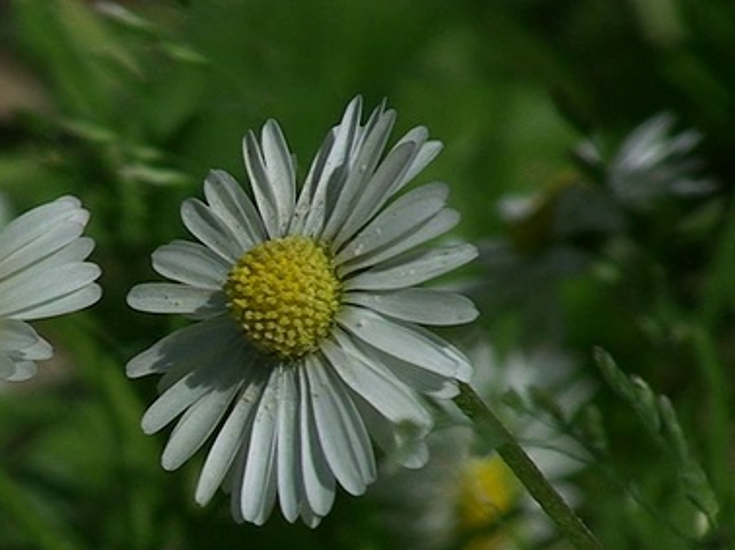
[request] Depth estimate for the white daisy located at <306, 319>, please. Give it in cm. Round it. Don't use digits.
[reply] fifteen centimetres
[request] Depth estimate for the white petal located at <261, 451>, please. Give it in cm. Round it. Don't use digits.
[reply] fourteen centimetres
[request] Depth estimate for the spot at <331, 414>, please. Give it in cm. Round it. Don't use digits.
[reply] fourteen centimetres
[request] Depth estimate for the spot at <20, 356>, please. Give it in cm. Round it. Don't use digits.
[reply] fifteen centimetres
[request] Depth estimate for the spot at <632, 275>, please. Give it in cm. Round it. Don't use digits.
[reply] twenty centimetres
[request] Depth estimate for the spot at <382, 315>, please. Give it in cm. Round it. Don't use digits.
[reply] fourteen centimetres
